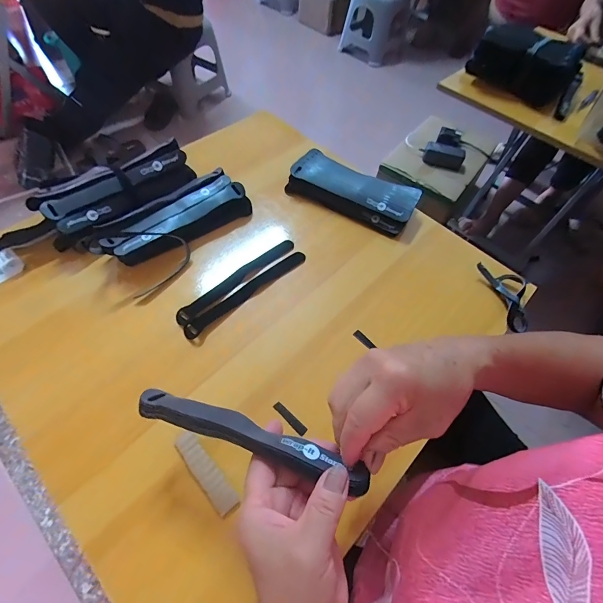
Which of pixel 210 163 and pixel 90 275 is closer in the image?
pixel 90 275

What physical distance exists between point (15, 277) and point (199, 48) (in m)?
1.489

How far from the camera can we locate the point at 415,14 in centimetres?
213.3

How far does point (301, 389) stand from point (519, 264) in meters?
1.361

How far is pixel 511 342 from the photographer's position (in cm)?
28.5

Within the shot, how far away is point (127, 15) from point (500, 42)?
1.412 meters

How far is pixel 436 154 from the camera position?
1133mm

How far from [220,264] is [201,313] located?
8.7cm

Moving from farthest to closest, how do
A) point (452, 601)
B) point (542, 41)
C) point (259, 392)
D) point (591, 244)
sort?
point (591, 244), point (542, 41), point (259, 392), point (452, 601)

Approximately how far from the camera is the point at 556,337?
1.034ft

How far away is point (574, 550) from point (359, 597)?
0.196 m

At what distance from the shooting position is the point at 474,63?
30.67 inches

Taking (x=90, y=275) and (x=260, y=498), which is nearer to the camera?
(x=260, y=498)

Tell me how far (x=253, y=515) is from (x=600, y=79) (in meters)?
1.258

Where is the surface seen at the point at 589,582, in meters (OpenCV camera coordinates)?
(0.147, 0.144, 0.171)

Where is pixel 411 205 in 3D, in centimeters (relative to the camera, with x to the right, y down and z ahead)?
(16.7, -14.6, 50.9)

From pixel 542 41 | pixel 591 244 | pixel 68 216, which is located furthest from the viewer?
pixel 591 244

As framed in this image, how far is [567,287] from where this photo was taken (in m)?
1.092

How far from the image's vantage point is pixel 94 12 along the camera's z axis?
130.1 cm

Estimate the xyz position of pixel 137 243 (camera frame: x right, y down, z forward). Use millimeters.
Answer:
(-212, -75, 431)

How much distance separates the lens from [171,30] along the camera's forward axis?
4.530ft

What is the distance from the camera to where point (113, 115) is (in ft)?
5.240

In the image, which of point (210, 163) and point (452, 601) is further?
point (210, 163)
